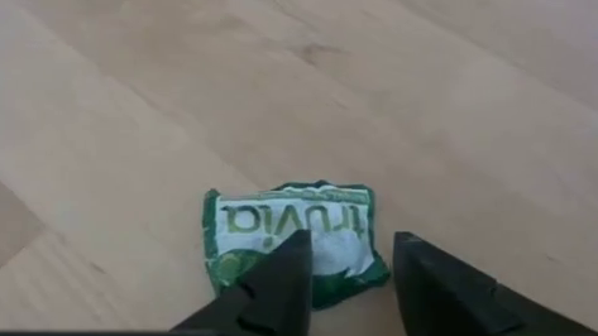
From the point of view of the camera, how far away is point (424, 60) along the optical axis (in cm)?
13.6

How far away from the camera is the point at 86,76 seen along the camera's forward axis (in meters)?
0.131

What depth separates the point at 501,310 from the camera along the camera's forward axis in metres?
0.063

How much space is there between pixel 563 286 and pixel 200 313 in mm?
93

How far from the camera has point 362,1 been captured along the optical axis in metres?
0.148

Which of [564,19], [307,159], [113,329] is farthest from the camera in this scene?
[564,19]

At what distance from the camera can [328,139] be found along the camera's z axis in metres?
0.122

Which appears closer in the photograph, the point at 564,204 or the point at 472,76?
the point at 564,204

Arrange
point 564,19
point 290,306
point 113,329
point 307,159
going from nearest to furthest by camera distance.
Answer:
point 290,306, point 113,329, point 307,159, point 564,19

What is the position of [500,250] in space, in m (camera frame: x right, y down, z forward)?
(0.054, 0.022, 0.107)

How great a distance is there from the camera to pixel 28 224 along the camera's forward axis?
109mm

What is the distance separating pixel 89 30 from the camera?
13.9 cm

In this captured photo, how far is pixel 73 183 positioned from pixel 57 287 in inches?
1.11

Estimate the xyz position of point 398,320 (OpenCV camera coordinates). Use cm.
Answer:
(2.5, 3.8, 10.0)

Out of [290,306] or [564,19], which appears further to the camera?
[564,19]

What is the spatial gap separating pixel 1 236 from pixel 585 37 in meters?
0.193

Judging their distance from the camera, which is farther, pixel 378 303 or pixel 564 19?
pixel 564 19

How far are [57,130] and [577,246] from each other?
5.92 inches

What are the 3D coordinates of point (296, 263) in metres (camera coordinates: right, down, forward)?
(0.000, 0.020, 0.084)

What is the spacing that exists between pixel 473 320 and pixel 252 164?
0.073 metres

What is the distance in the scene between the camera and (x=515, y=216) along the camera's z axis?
112 mm

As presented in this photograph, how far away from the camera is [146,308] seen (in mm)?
100

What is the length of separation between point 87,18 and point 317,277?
0.117 metres
